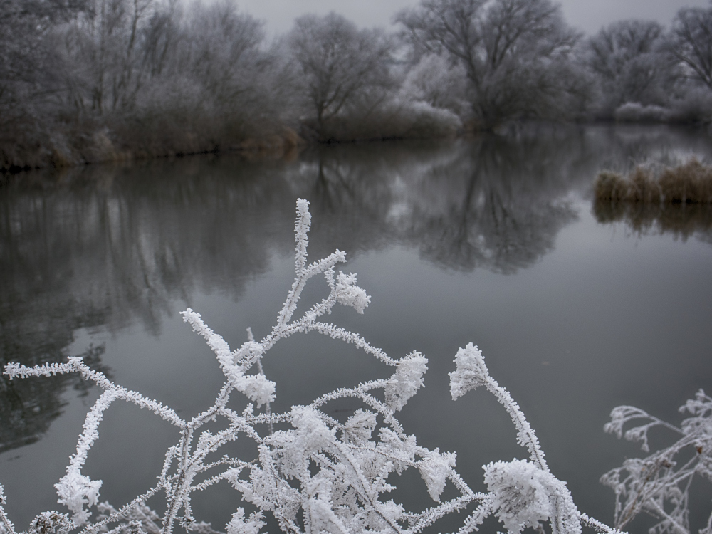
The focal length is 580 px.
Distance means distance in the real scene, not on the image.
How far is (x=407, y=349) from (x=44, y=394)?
2.17 metres

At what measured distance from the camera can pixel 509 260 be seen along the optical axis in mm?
6254

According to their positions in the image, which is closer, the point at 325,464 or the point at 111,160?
the point at 325,464

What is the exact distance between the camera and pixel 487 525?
227 centimetres

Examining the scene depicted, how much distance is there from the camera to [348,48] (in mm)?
27484

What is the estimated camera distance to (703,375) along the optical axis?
3.54 metres

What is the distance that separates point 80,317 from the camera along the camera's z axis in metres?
4.43

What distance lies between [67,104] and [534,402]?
18.9m

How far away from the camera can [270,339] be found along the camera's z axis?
110 centimetres

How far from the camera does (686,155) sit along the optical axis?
48.8 ft

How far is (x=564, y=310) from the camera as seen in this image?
4664mm

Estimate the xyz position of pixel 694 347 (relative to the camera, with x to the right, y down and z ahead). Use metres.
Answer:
(2.32, 0.55, 3.97)

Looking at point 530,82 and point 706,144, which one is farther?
point 530,82

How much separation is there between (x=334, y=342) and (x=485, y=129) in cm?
3466

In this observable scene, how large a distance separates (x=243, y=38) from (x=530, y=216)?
25.3m

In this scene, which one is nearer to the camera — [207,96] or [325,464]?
[325,464]

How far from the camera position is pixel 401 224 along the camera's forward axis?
27.3 feet

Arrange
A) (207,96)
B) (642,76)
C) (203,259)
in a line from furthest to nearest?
(642,76) → (207,96) → (203,259)

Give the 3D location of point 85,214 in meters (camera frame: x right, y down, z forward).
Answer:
(-4.17, -0.81, 8.93)

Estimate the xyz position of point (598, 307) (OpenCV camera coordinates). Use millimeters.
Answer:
(1985, 335, 4750)

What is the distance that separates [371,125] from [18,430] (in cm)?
2696

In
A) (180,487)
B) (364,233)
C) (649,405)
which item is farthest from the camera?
(364,233)

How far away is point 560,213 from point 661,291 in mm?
4074
